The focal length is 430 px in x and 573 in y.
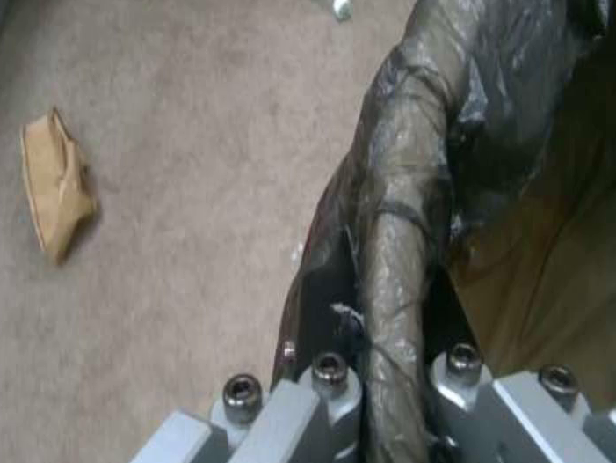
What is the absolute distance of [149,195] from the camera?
64.1 cm

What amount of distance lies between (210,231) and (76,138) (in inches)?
11.03

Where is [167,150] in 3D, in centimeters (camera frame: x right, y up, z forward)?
(-22.4, 9.6, 68.9)

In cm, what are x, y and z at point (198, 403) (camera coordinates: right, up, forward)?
(-12.6, -14.8, 48.5)

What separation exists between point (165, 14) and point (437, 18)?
0.86m

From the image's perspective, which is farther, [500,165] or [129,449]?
[129,449]

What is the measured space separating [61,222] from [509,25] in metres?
0.58

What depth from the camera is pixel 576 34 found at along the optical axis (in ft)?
0.48

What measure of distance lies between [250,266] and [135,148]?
264 mm

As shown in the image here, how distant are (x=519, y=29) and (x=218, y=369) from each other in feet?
1.45

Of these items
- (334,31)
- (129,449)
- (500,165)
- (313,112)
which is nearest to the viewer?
(500,165)

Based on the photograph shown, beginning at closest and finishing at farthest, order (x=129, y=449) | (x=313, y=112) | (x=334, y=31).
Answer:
1. (x=129, y=449)
2. (x=313, y=112)
3. (x=334, y=31)

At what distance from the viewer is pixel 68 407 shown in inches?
18.88

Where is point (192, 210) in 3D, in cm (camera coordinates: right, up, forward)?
(-16.7, 2.2, 62.7)

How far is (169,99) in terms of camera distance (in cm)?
75.1

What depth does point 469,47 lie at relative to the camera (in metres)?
0.13

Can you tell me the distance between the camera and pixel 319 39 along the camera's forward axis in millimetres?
846

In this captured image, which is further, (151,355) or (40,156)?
(40,156)

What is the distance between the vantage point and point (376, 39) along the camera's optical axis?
2.781 feet

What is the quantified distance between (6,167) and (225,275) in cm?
38.6

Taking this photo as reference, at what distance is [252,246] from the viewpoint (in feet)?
1.96

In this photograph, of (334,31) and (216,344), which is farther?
(334,31)

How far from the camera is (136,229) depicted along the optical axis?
0.61m
